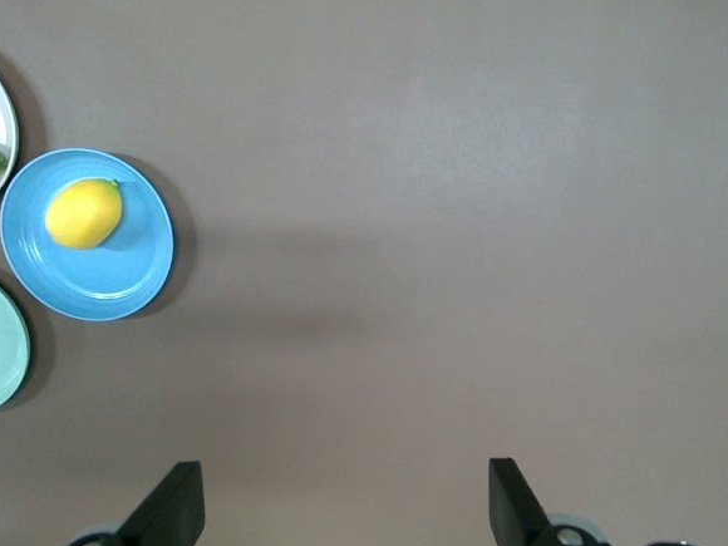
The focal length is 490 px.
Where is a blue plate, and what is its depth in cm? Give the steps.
Position in the image: (104, 281)
Opposite edges: (21, 169), (151, 298)
Apparent size = √((151 − 21)² + (298 − 169)²) = 183 px
Actual size ≈ 20.0 cm
Distance = focal length × actual size / apparent size = 490 × 20.0 / 183 = 53.6 cm
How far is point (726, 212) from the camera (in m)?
0.567
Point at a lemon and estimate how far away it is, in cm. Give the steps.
Position in the image: (82, 217)
Opposite edges: (83, 180), (83, 249)
Apparent size = 249 − 180 = 69 px
Actual size ≈ 7.3 cm
Distance = focal length × actual size / apparent size = 490 × 7.3 / 69 = 51.8 cm
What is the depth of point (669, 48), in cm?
53.1
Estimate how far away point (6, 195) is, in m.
0.541
